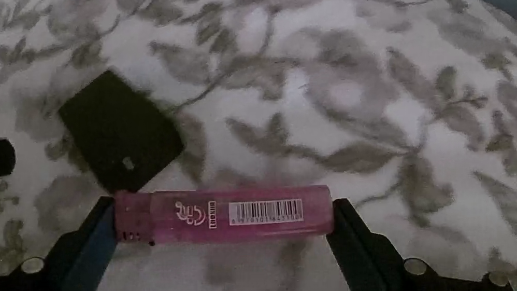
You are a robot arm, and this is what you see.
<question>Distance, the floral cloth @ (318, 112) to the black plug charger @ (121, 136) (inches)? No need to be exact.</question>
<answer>4 inches</answer>
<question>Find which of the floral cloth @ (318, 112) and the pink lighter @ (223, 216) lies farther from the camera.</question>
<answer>the floral cloth</answer>
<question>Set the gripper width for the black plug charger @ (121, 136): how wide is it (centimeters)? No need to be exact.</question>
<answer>4 centimeters</answer>
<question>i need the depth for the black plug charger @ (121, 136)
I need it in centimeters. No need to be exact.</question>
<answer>13 centimeters</answer>
